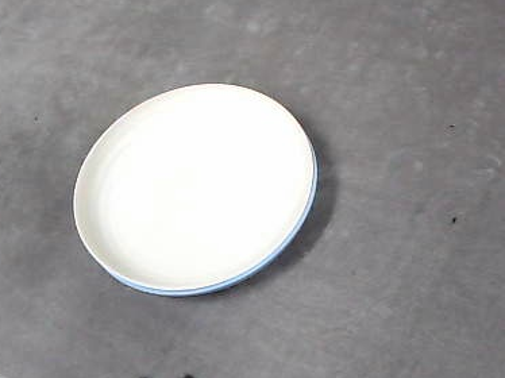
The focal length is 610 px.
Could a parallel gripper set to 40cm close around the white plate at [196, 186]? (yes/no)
yes

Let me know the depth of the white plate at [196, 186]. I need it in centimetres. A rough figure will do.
52cm

